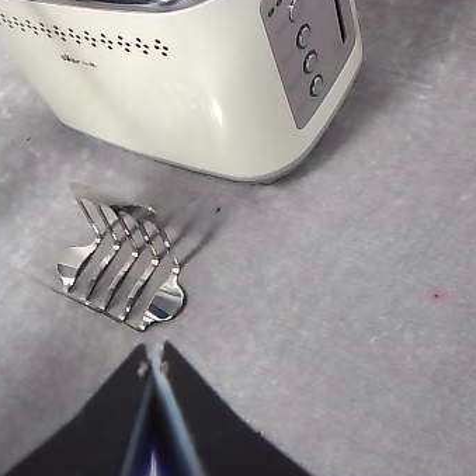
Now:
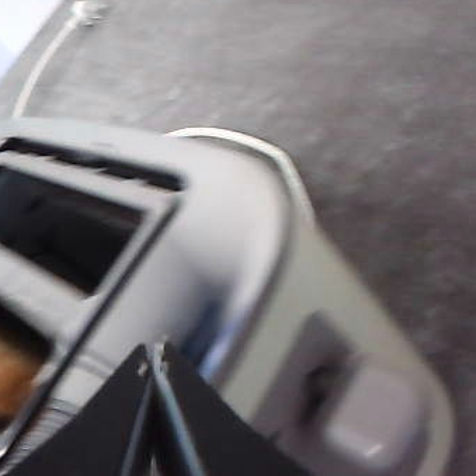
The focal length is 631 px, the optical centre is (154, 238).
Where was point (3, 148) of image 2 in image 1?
out of view
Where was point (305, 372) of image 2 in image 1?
out of view
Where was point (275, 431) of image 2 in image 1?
out of view
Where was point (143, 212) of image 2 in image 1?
out of view
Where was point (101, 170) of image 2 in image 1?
out of view
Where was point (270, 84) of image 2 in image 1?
out of view
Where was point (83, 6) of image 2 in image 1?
out of view
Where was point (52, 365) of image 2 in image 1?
out of view
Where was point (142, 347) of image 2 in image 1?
on the gripper
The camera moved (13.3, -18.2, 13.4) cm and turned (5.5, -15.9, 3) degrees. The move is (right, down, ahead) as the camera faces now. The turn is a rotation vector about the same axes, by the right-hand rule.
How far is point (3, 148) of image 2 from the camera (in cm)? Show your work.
Same point in image 1: out of view, so can't triangulate
Depth ≈ 32.9 cm
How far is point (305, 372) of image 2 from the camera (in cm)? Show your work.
Same point in image 1: out of view, so can't triangulate
Depth ≈ 18.9 cm
